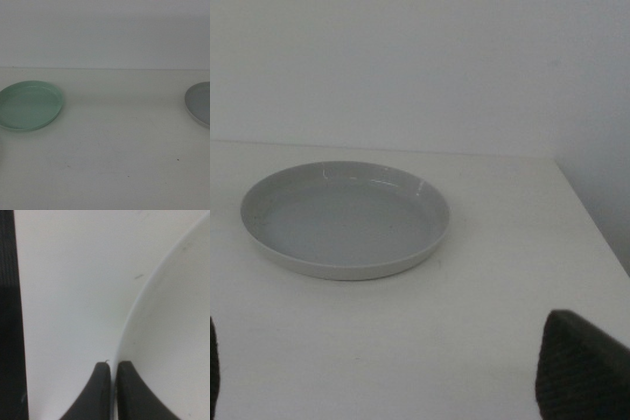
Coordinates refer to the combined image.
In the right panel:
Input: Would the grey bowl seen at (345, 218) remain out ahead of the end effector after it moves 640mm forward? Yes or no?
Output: No
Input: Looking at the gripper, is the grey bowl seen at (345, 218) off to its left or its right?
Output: Left
